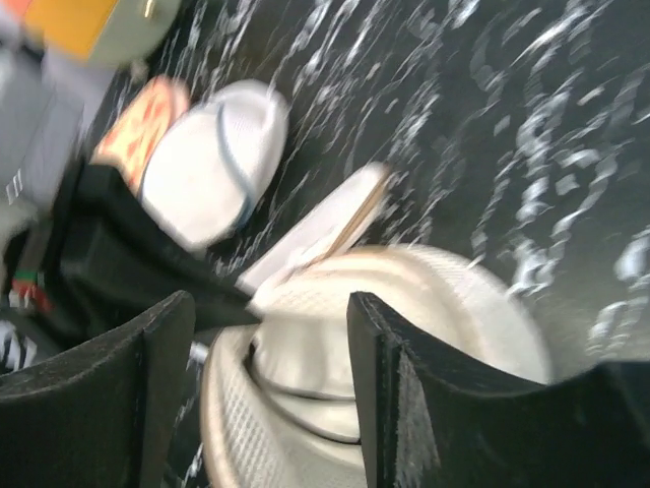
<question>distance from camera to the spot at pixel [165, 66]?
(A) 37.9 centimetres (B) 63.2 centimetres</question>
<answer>B</answer>
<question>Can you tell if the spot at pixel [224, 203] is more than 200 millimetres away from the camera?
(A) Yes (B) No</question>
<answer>A</answer>
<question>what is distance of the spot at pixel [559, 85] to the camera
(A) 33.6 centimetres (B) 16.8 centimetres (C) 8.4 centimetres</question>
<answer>A</answer>
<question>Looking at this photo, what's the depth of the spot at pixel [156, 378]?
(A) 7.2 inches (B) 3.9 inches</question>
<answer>B</answer>
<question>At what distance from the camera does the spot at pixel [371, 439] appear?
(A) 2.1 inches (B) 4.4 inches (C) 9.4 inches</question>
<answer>B</answer>
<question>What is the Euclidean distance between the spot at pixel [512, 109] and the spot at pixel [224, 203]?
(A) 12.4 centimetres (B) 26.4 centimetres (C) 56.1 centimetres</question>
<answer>B</answer>
